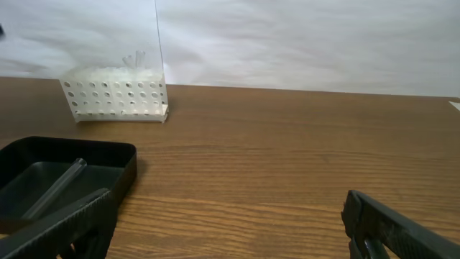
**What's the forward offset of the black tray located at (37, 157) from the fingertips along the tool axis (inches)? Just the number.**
8.5

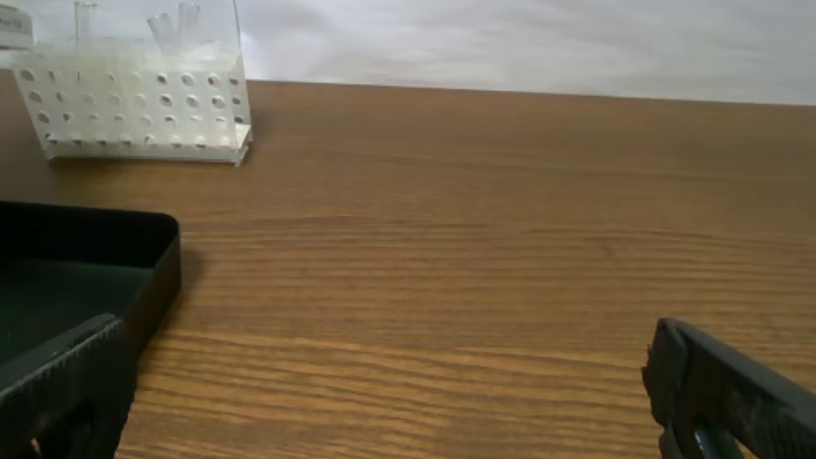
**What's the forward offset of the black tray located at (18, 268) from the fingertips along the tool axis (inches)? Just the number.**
8.1

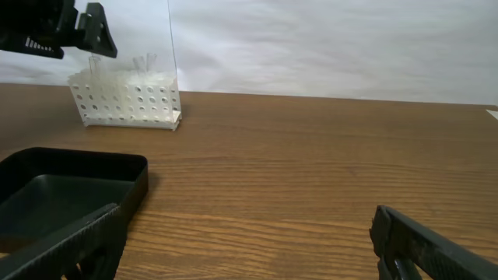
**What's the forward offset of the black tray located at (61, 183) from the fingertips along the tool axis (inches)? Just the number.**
8.0

